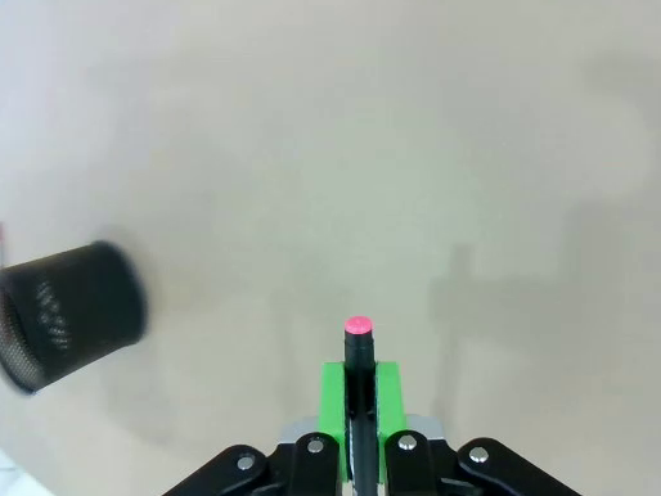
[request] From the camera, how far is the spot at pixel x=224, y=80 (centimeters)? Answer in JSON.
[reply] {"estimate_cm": 25}
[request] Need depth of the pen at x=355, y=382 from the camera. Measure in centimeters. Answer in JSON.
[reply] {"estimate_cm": 14}
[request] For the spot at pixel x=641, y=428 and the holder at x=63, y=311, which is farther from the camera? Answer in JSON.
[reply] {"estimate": "holder at x=63, y=311"}
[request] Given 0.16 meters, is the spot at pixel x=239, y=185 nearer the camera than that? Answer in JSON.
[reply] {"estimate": false}
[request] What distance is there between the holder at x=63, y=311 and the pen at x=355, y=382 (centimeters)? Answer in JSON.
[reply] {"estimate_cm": 20}
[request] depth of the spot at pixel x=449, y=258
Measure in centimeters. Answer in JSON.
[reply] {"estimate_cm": 22}
